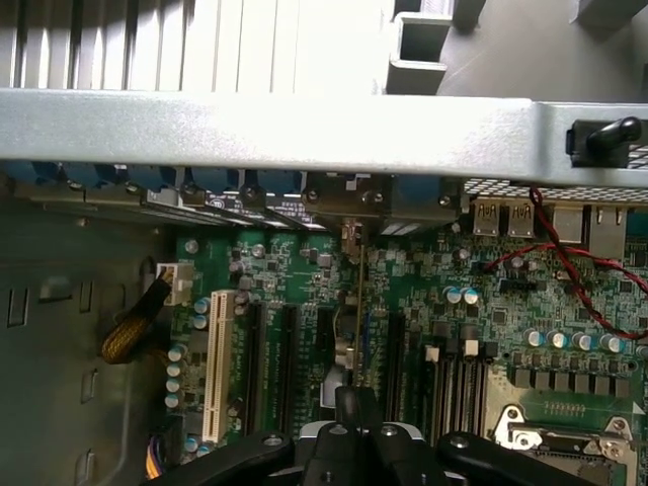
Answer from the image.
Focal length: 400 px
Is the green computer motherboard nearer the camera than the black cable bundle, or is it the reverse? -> The black cable bundle is closer to the camera.
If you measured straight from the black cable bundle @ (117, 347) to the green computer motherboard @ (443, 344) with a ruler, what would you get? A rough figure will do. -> Just about 163 mm.
